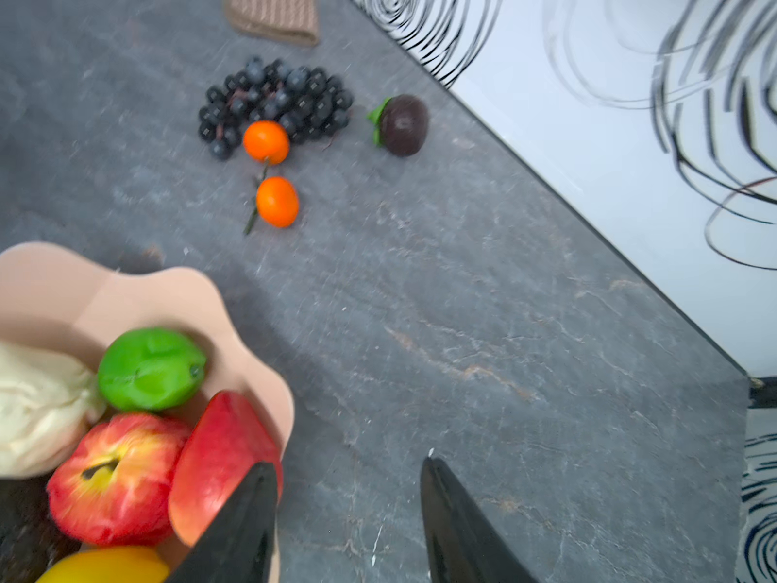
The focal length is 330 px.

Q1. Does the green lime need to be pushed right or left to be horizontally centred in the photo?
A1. right

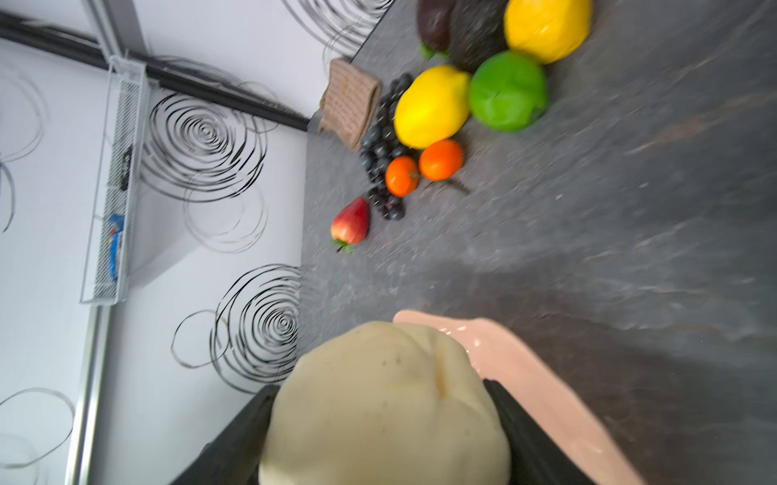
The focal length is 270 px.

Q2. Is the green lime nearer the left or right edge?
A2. right

